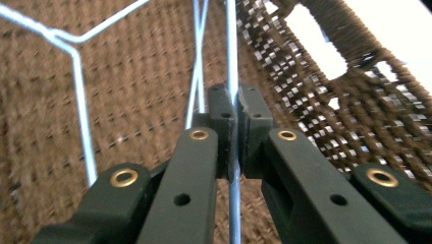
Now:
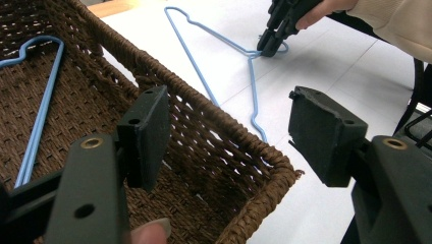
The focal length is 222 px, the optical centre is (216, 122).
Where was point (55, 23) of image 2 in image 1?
out of view
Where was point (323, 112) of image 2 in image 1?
on the gripper
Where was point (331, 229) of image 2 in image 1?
out of view
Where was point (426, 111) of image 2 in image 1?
out of view
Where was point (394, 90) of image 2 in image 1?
out of view
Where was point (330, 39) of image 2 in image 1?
out of view
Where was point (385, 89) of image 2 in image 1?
out of view
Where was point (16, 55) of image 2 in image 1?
out of view
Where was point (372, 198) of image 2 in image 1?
on the gripper
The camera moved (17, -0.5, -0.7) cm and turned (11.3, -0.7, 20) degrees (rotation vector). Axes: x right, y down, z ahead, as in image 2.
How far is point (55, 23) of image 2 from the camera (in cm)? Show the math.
Match in image 1: out of view, so can't triangulate
Depth ≈ 29.6 cm
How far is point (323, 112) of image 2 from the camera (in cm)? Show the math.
Match in image 1: it moves with the camera, so can't triangulate
Depth ≈ 8.8 cm
